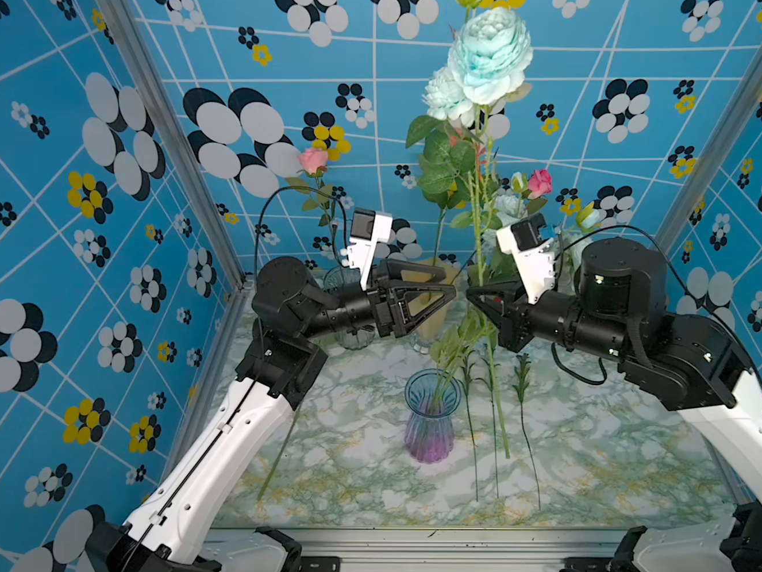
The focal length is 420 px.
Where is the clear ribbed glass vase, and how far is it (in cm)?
(346, 278), 97.1 cm
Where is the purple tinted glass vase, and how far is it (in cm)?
(432, 396), 77.9 cm
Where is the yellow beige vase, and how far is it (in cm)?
(433, 329), 96.0 cm
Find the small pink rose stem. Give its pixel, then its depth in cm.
(540, 182), 78.8 cm
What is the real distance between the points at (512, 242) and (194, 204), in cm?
87.8
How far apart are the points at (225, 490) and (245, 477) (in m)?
0.483
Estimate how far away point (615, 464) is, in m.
0.888
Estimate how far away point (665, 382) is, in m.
0.378
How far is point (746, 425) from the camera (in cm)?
37.2
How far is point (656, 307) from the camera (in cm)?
40.2
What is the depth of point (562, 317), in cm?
45.6
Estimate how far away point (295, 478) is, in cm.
87.4
